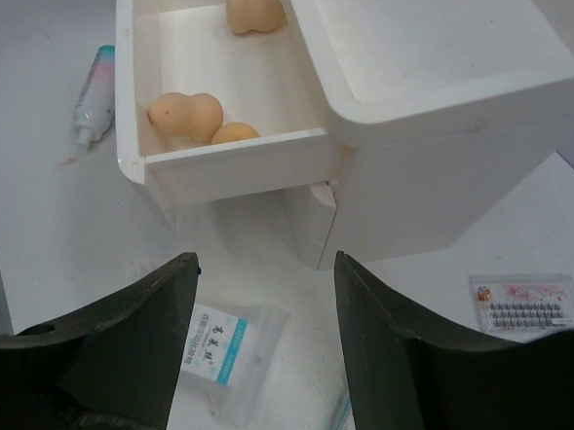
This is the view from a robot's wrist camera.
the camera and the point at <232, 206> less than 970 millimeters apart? Yes.
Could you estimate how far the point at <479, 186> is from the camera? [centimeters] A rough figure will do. 32 centimeters.
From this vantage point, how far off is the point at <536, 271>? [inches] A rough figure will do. 18 inches.
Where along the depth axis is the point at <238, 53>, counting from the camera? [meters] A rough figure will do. 0.36 meters.
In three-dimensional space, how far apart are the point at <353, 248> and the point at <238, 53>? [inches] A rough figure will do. 9 inches.
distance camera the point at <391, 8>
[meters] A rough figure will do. 0.28 meters.
